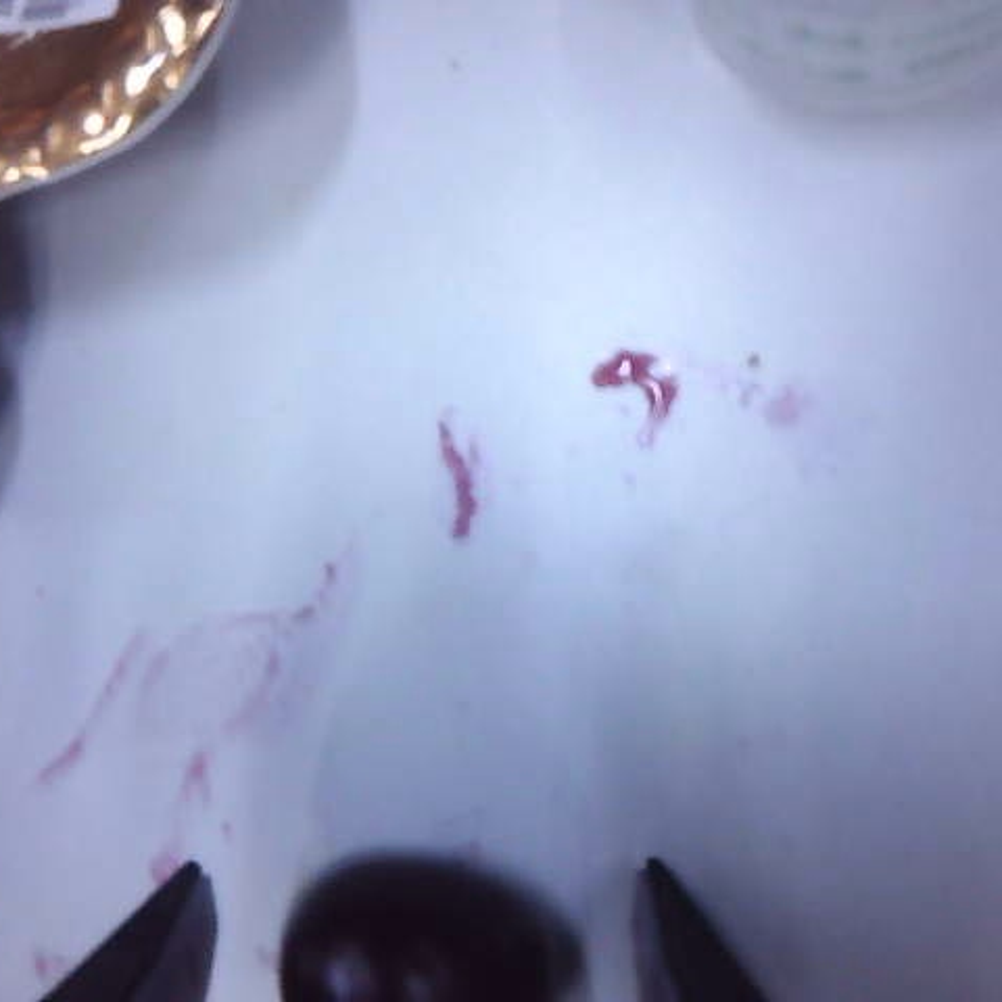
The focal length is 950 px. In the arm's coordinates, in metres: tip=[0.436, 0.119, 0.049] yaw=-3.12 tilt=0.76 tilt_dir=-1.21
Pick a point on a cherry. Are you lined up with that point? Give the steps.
Cherry: pixel (431, 936)
Going straight down, the gripper lands at: (439, 860)
Gap right in the image ≈ 0.001 m
Gap up in the image ≈ -0.006 m
Image right, in the arm's axes = (cos(yaw), sin(yaw)) = (cos(-3.12), sin(-3.12)) = (-1.000, -0.022)
Image up, in the arm's axes = (-sin(yaw), cos(yaw)) = (0.022, -1.000)
Move = gap right × image right + gap up × image up = 0.001 × (-1.000, -0.022) + (-0.006) × (0.022, -1.000) = (-0.001, 0.006) m
Goal = tip + move = (0.436, 0.119) + (-0.001, 0.006) = (0.435, 0.125) m
Distance to move = √((-0.001)² + 0.006²) = 0.006 m
Lined up (within 0.02 m)? 0.006 < 0.02, so yes
